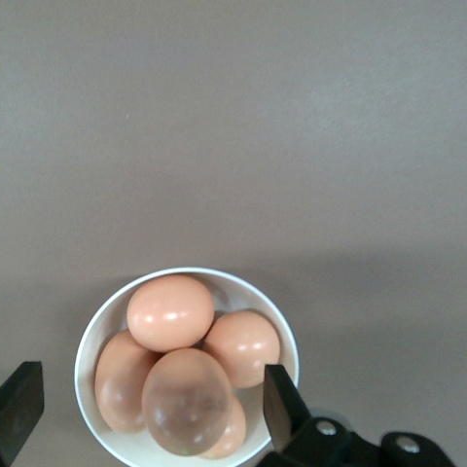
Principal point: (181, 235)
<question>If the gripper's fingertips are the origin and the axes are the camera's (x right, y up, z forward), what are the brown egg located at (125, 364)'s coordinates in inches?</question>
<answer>[-0.7, -0.2, 1.1]</answer>
